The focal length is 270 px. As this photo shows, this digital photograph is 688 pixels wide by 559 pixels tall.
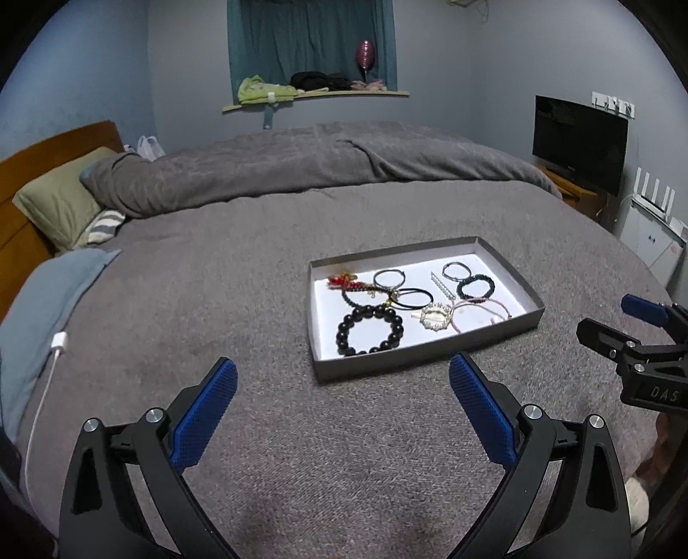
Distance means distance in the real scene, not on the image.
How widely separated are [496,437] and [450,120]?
9.065 feet

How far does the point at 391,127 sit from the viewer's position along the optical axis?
121.6 cm

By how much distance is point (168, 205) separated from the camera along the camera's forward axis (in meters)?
0.74

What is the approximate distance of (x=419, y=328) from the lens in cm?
31.5

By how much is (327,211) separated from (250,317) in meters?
0.36

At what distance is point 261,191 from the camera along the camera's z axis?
2.472 feet

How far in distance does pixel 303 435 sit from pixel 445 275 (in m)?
0.30

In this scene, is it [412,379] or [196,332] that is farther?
[196,332]

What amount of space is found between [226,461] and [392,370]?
0.20 m

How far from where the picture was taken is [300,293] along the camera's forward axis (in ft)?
1.29

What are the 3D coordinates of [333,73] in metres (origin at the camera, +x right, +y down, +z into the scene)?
(-0.112, -2.187, 2.114)

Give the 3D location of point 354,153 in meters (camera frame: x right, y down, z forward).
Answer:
(0.034, -0.413, 0.765)

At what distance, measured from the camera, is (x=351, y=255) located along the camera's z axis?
1.331 feet

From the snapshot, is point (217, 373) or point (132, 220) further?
point (132, 220)

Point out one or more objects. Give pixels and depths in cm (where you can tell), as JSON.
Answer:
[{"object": "pink cord bracelet", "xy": [481, 310]}, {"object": "shallow grey tray", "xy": [425, 348], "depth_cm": 25.8}, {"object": "wooden headboard", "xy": [26, 158]}, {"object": "rumpled grey duvet", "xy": [300, 163], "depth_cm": 75.7}, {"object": "pearl clip", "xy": [441, 285], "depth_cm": 37.2}, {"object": "white charging cable", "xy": [49, 379]}]

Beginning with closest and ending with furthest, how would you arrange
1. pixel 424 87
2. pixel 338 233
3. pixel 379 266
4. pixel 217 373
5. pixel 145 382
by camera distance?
1. pixel 217 373
2. pixel 145 382
3. pixel 379 266
4. pixel 338 233
5. pixel 424 87

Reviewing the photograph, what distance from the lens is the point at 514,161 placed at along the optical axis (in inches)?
30.62

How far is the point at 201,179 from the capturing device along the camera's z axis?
74.4 cm
